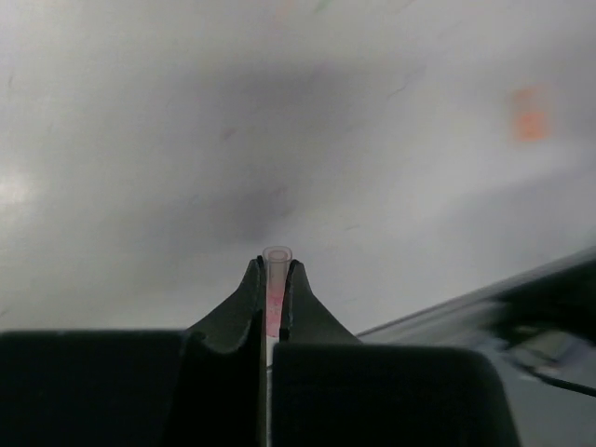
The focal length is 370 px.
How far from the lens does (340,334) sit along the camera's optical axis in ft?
0.257

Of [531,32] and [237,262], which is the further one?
[531,32]

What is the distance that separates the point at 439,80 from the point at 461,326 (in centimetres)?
21.0

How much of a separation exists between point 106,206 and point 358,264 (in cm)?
15.3

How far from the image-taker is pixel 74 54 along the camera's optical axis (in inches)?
5.50

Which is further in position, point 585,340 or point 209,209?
point 585,340

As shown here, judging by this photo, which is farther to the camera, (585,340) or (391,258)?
(585,340)

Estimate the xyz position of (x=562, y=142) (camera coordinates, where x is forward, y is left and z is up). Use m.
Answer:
(0.282, -0.207, 0.065)

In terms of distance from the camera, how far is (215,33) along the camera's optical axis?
0.157m

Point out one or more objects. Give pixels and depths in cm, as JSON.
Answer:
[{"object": "pink cap", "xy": [277, 268], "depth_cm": 13.2}, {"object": "desk", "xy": [141, 140], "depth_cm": 16.1}]

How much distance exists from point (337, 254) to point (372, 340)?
0.286 ft

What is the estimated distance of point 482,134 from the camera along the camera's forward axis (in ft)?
0.799

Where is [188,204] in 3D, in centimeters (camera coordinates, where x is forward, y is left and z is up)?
(18.0, 5.3, 1.1)

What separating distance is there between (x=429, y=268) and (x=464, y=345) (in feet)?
0.362

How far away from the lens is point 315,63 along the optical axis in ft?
0.590

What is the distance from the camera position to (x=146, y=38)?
147 millimetres

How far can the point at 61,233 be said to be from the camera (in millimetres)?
161

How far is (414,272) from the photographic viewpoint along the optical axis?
266 mm
